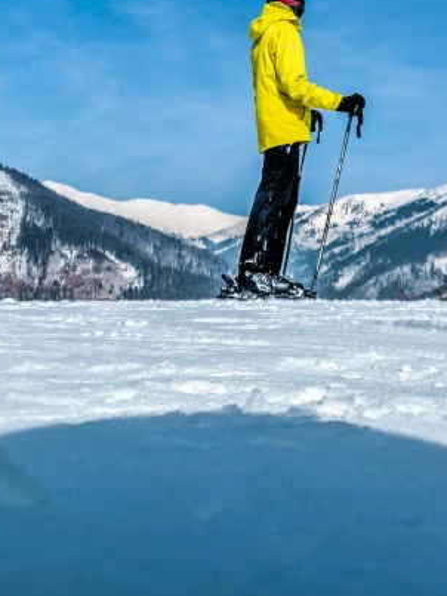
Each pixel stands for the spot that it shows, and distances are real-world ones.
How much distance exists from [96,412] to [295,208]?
564 centimetres

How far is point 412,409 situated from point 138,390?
878mm

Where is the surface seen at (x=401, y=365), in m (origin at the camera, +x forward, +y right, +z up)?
(2.81, 0.71, -0.27)

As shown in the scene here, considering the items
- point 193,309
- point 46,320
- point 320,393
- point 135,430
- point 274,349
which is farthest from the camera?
point 193,309

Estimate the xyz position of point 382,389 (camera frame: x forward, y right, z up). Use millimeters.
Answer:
(2345, 530, -302)

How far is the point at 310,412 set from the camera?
6.81ft

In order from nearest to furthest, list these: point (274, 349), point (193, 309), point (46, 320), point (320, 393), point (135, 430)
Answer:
1. point (135, 430)
2. point (320, 393)
3. point (274, 349)
4. point (46, 320)
5. point (193, 309)

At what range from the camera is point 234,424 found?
6.44 feet

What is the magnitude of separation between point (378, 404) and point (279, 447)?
502 millimetres

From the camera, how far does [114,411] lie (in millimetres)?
2112

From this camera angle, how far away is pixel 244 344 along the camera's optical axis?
3552 millimetres

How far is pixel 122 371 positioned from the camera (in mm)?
2714

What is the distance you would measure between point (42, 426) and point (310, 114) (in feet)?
19.9

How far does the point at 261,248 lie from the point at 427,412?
18.1ft

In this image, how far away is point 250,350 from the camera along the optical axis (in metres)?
3.32

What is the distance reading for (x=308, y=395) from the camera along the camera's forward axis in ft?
7.45

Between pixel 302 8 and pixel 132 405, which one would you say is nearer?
pixel 132 405

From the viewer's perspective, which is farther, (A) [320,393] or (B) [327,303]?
(B) [327,303]

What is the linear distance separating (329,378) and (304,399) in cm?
36

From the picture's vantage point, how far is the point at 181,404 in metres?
2.20

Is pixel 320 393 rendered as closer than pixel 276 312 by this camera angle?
Yes

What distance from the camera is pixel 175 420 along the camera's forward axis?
2.02 m

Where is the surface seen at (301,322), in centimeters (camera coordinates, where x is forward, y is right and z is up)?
(469, 52, -16)
